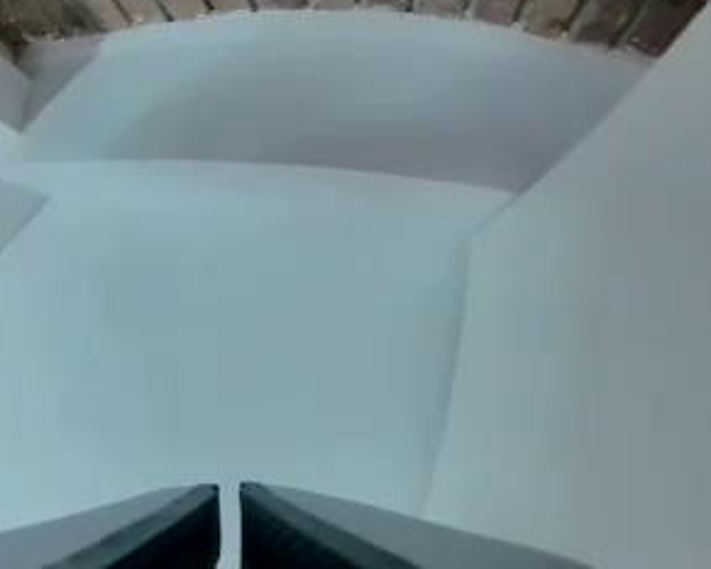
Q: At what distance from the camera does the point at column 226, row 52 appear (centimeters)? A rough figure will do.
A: 40 centimetres
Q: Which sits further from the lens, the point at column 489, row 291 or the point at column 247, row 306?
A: the point at column 247, row 306
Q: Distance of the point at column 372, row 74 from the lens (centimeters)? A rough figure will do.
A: 40 centimetres
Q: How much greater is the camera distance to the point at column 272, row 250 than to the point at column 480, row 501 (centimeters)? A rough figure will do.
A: 20 centimetres
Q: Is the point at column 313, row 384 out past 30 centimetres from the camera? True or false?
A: true
